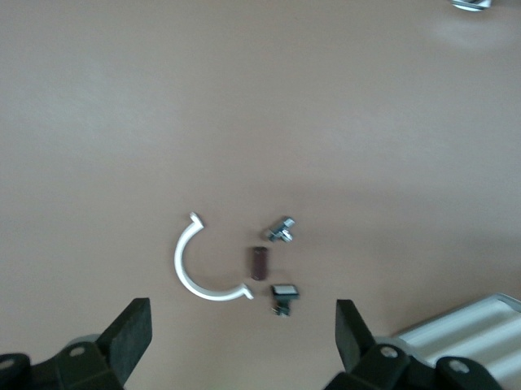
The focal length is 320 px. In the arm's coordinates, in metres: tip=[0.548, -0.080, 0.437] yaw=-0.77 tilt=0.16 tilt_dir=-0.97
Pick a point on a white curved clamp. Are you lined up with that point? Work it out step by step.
White curved clamp: at (196, 227)
Going straight down, the gripper lands at: (221, 204)
Error right in the image ≈ -0.047 m
Error up in the image ≈ -0.038 m
Image right, in the arm's axes = (cos(yaw), sin(yaw)) = (cos(-0.77), sin(-0.77)) = (0.718, -0.696)
Image up, in the arm's axes = (-sin(yaw), cos(yaw)) = (0.696, 0.718)
Move = error right × image right + error up × image up = -0.047 × (0.718, -0.696) + (-0.038) × (0.696, 0.718) = (-0.060, 0.005) m
Goal = tip + move = (0.548, -0.080) + (-0.060, 0.005) = (0.488, -0.075) m
Distance to move = √((-0.060)² + 0.005²) = 0.060 m
Lined up (within 0.02 m)? 0.060 ≥ 0.02, so no
